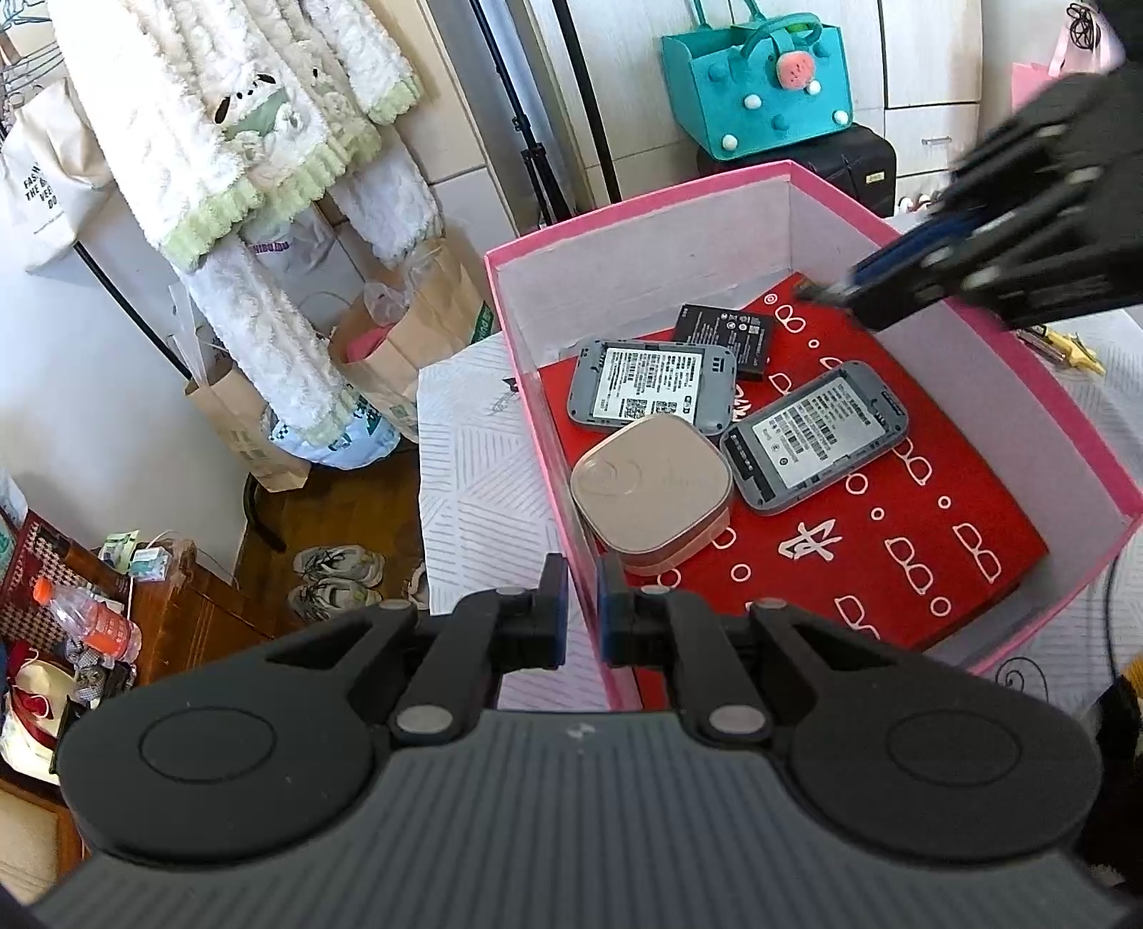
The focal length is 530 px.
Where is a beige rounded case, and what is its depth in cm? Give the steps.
Pixel: (654, 494)
Edges: (595, 534), (717, 450)
Size in the image = √((717 − 595)² + (534 − 450)²) = 148 px
Physical size ≈ 7.4 cm
Depth = focal length × physical size / size in the image = 530 × 7.4 / 148 = 26.5 cm
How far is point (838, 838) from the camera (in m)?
0.037
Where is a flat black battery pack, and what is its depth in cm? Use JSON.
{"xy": [726, 333], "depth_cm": 32.9}
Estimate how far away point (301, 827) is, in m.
0.036
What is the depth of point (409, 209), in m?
0.934
